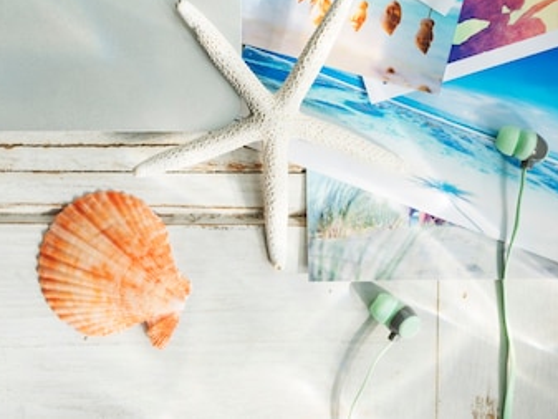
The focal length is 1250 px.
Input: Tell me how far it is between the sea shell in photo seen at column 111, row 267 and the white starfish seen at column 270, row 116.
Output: About 10 centimeters
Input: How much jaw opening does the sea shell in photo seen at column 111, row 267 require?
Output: About 6 centimeters
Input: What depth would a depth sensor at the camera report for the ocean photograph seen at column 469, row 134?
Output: About 54 centimeters
